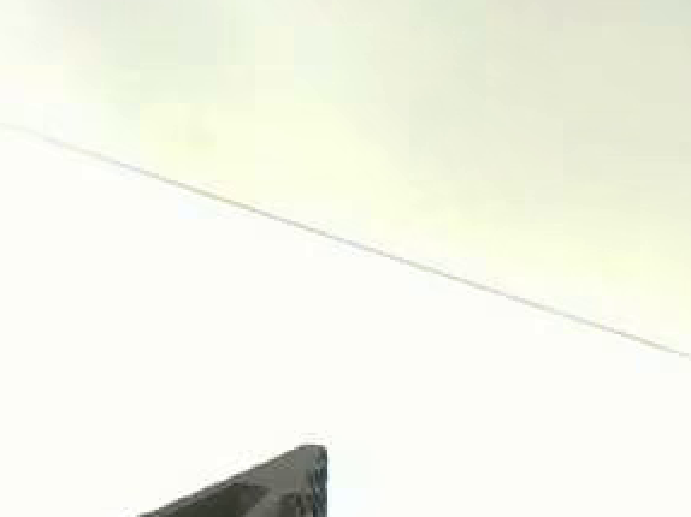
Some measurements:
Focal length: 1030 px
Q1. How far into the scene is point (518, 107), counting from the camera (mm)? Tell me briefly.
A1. Measured from the camera, point (518, 107) is 589 millimeters away.

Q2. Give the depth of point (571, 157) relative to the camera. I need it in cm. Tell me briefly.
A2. Looking through the camera, point (571, 157) is about 59.1 centimeters away.

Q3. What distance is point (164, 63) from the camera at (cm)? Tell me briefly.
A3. Point (164, 63) has a depth from the camera of 73.8 centimeters.

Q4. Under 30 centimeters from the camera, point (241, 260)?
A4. Nope.

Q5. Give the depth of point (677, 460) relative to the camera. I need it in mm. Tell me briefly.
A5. The estimated depth of point (677, 460) from the camera is 581 millimeters.

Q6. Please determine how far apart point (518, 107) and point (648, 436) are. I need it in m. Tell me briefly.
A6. In the real scene, point (518, 107) and point (648, 436) are separated by 0.212 meters, point to point.

